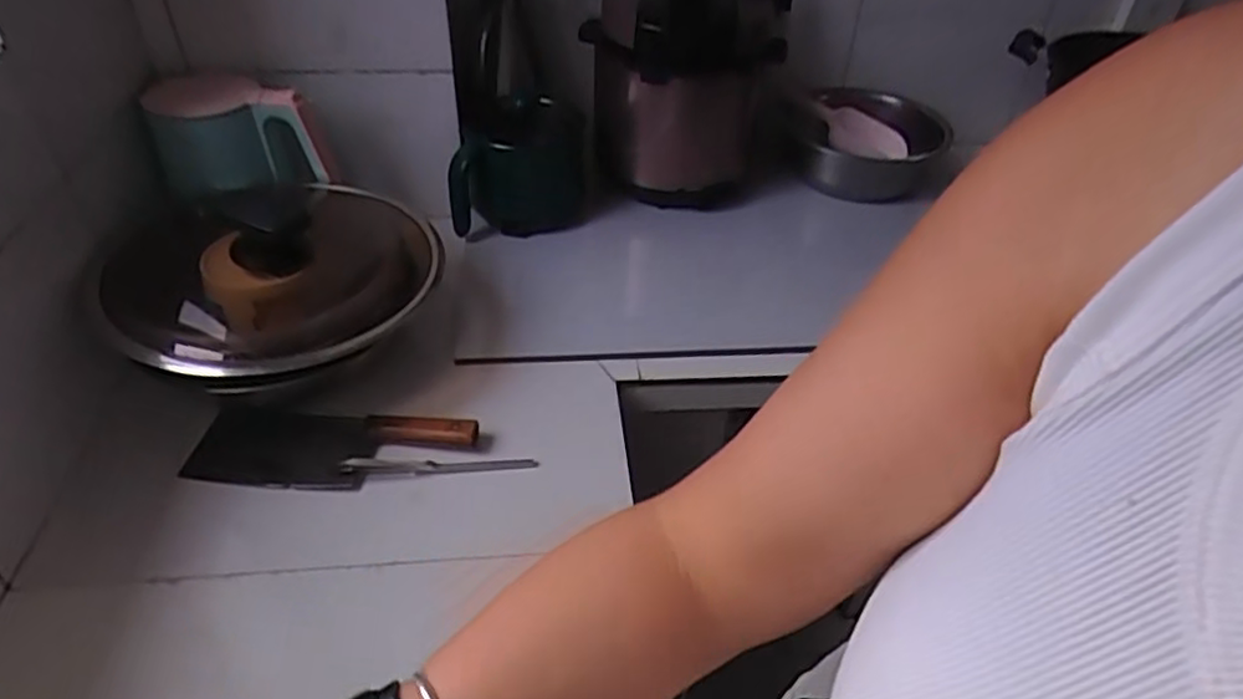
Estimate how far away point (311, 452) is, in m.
0.75
